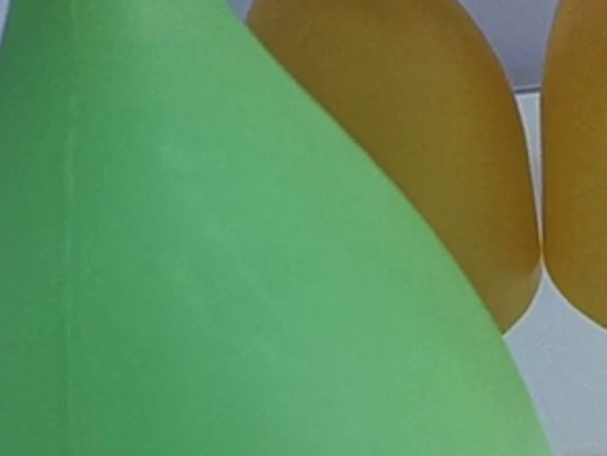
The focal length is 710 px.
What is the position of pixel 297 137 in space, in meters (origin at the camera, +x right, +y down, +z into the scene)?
(-0.001, -0.008, 0.062)

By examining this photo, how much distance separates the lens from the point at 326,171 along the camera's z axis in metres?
0.06

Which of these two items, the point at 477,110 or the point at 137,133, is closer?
the point at 137,133

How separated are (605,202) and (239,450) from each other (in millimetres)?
136

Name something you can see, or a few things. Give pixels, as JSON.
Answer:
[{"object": "green wine glass", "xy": [230, 434]}]

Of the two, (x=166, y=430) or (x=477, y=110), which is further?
(x=477, y=110)

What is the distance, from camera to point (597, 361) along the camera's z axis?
1.224 feet

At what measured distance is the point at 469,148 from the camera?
15.9cm

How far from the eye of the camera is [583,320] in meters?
0.40

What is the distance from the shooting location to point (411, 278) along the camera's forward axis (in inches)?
2.45

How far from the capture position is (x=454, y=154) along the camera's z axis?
15.8 centimetres

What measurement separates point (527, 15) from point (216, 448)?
67.7 centimetres

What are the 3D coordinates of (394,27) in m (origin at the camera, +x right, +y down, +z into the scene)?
(0.020, -0.043, 0.148)

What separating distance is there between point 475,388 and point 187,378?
2.6cm

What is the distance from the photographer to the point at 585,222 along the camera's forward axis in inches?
6.59

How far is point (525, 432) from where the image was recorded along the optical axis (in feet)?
0.21

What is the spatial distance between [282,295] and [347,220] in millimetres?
10
